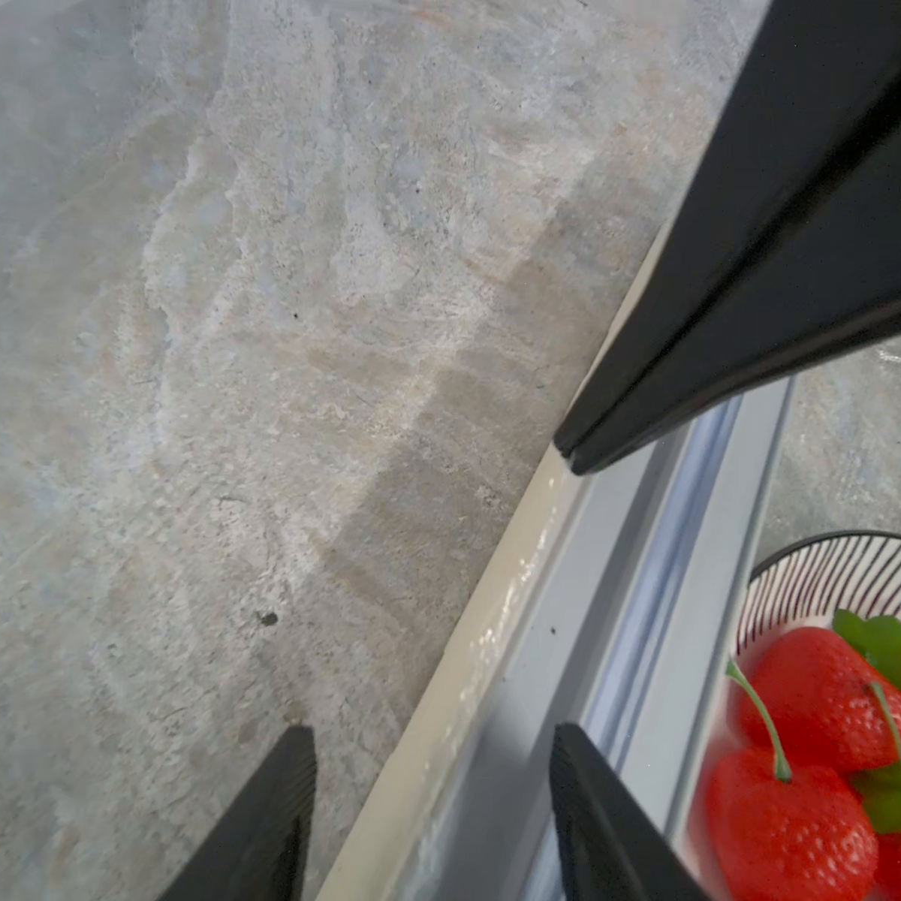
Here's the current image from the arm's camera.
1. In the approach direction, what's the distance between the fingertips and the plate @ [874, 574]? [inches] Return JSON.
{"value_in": 3.1}
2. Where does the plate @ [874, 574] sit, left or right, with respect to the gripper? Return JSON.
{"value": "right"}
